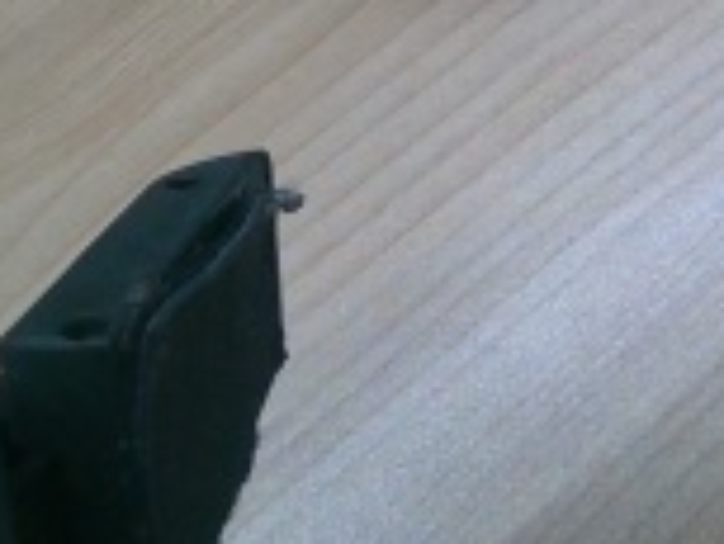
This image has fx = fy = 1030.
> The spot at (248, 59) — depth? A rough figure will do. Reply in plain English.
Along the camera's viewing axis, the spot at (248, 59) is 19cm out.
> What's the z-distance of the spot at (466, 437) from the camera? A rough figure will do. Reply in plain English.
The depth at the spot at (466, 437) is 14cm.
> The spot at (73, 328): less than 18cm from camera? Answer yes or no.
yes
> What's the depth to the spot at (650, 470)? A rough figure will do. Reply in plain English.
By my estimate, the spot at (650, 470) is 13cm from the camera.
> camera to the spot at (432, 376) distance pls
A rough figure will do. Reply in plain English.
Seen from the camera, the spot at (432, 376) lies at a depth of 15cm.
